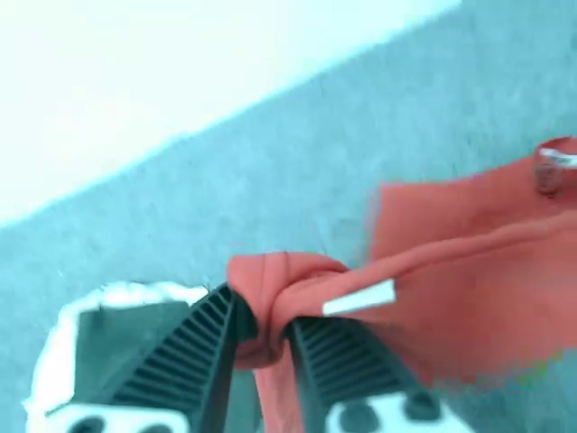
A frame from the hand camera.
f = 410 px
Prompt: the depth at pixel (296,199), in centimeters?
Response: 44.3 centimeters

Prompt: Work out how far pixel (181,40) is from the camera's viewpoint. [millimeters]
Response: 450 millimeters

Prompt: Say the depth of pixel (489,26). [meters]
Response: 0.482 meters

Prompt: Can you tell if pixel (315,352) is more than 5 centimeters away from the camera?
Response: yes

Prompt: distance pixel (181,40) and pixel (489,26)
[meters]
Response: 0.357 meters

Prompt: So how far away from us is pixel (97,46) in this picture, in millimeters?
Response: 427 millimeters

